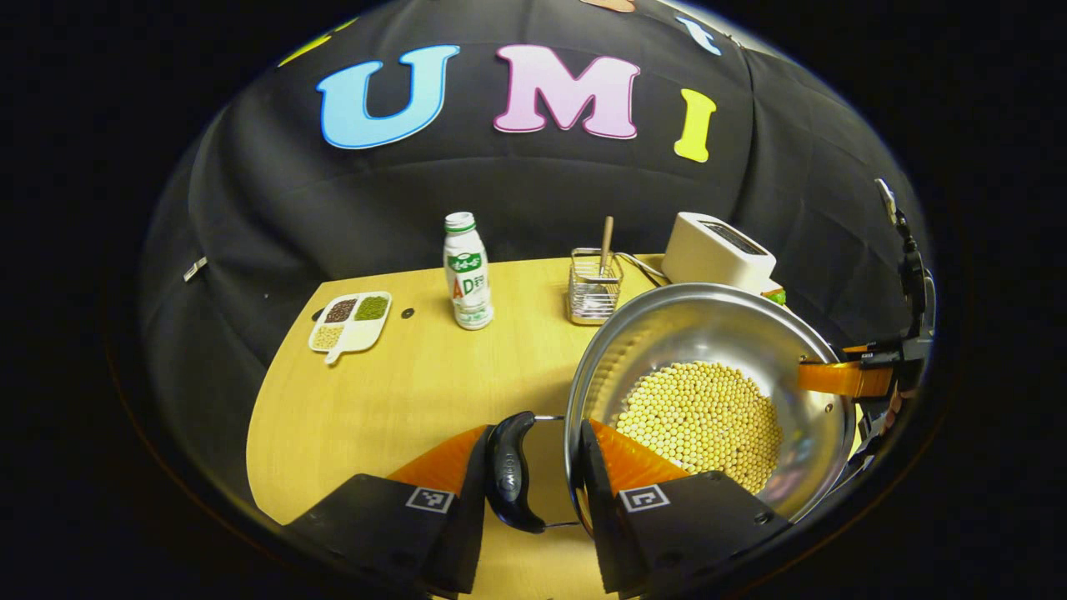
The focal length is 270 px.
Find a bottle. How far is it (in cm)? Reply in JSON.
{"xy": [464, 248], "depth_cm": 34.3}
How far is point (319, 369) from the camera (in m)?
0.340
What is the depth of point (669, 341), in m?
0.220
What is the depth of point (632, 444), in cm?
10.5
